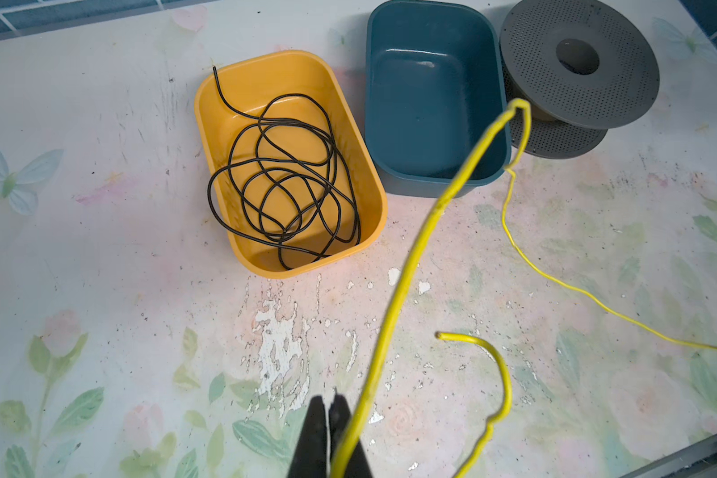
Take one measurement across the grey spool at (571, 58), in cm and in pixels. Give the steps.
True size ≈ 19.8 cm
Endpoints: (500, 42), (659, 79)
Size in pixels = √((659 − 500)² + (79 − 42)²) = 163 px
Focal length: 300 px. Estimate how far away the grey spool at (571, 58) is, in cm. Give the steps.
Distance from the camera = focal length × true size ÷ size in pixels = 300 × 19.8 ÷ 163 = 36.4 cm
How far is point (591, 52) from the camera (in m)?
0.387
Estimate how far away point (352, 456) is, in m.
0.068
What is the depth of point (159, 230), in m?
0.363
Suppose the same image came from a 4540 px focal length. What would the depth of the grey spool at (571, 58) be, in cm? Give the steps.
Distance from the camera = focal length × true size ÷ size in pixels = 4540 × 19.8 ÷ 163 = 551.5 cm
